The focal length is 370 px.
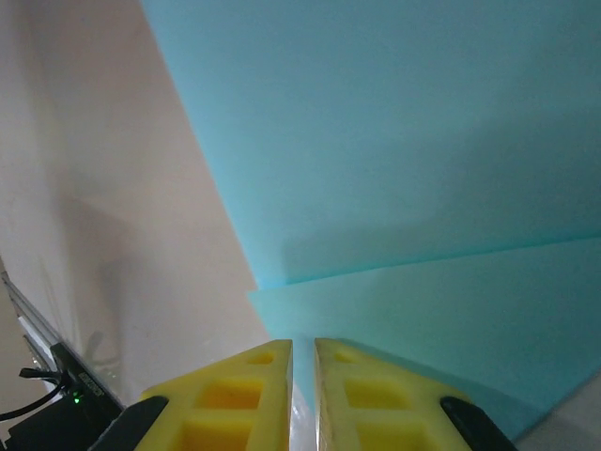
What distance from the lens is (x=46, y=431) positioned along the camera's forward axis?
1.004 ft

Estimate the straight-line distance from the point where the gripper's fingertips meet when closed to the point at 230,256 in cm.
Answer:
4.5

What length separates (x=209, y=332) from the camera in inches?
6.01

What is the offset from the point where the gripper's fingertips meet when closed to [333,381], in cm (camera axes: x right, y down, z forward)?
(0.5, -0.4, -2.5)

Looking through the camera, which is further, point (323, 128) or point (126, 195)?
point (126, 195)

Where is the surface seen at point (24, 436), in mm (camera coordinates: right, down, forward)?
(-225, 174, 302)

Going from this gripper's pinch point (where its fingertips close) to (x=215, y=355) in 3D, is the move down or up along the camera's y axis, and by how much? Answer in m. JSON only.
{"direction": "down", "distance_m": 0.022}

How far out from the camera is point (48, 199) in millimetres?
249

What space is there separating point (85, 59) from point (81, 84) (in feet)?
0.04

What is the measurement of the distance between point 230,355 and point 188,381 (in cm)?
8.1

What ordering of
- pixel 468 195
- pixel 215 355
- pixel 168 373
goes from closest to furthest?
pixel 468 195 < pixel 215 355 < pixel 168 373

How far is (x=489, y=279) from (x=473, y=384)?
0.081 ft

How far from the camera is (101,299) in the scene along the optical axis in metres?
0.24

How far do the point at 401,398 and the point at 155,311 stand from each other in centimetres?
14.9

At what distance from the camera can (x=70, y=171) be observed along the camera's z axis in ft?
0.65

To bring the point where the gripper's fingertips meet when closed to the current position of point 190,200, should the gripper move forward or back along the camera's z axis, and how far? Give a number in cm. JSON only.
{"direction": "forward", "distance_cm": 3.5}

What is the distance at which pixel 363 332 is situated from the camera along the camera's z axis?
0.301 feet

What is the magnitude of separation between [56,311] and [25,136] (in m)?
0.20

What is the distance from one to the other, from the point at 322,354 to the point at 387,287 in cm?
2.1

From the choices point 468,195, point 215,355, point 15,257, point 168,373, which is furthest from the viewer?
point 15,257

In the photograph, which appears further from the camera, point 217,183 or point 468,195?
point 217,183

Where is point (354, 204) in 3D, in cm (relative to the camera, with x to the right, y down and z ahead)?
(1.3, -0.5, 8.4)

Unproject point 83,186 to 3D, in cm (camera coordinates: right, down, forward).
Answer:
(-11.5, -2.1, 19.5)

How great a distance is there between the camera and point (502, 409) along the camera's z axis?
7.4 centimetres

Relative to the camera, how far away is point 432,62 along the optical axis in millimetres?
63

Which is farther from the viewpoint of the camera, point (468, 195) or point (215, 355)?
point (215, 355)

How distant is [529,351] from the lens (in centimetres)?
6.7
